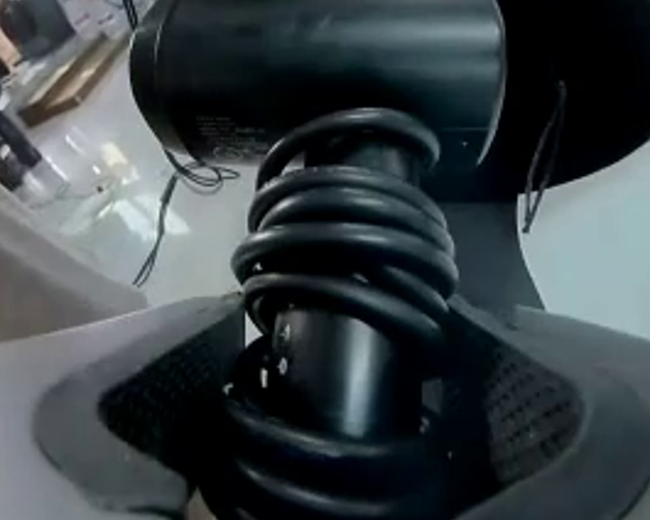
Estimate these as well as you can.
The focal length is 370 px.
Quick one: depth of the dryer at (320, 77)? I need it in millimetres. 100 millimeters.
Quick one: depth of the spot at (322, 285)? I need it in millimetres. 98 millimeters.
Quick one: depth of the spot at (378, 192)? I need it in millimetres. 97 millimeters.
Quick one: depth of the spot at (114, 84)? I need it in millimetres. 2667 millimeters.
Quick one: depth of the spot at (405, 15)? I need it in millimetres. 90 millimeters.
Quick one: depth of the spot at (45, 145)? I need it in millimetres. 2426 millimeters.
